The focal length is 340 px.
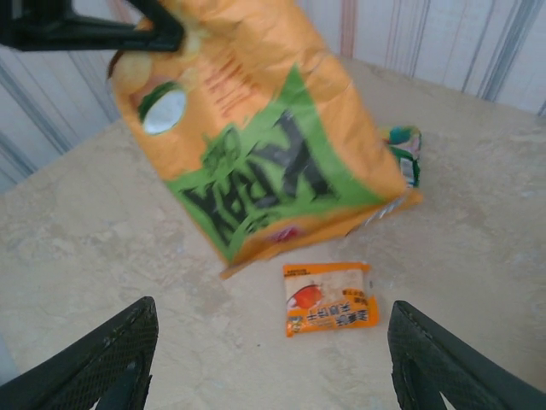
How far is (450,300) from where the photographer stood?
1.137 feet

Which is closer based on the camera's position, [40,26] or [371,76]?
[40,26]

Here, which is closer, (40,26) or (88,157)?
(40,26)

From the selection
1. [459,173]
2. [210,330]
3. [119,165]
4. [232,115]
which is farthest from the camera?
[119,165]

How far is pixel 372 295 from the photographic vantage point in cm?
34.4

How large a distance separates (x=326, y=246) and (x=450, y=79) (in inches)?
14.60

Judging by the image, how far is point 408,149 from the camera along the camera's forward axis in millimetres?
450

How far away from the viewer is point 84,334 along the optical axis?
38.1 centimetres

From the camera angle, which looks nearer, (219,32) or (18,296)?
(219,32)

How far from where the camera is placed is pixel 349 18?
609 mm

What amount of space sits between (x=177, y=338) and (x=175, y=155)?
0.768ft

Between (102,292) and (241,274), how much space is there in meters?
0.175

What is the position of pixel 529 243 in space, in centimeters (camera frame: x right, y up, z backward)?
(28.9, -4.5, -37.2)

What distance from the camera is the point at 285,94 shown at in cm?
17.0

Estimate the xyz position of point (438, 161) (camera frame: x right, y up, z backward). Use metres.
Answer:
(0.232, 0.058, -0.464)

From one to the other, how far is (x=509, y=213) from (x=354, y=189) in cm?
34.3

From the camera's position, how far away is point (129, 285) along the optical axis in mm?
412

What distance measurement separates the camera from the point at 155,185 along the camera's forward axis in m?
0.514

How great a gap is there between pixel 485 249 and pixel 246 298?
0.897 feet

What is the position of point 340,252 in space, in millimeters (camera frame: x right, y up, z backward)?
(83, -59, -399)

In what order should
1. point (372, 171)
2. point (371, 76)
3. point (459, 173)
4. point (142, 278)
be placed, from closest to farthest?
point (372, 171)
point (142, 278)
point (459, 173)
point (371, 76)

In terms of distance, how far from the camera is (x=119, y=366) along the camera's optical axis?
0.240 feet

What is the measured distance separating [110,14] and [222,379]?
0.634 m
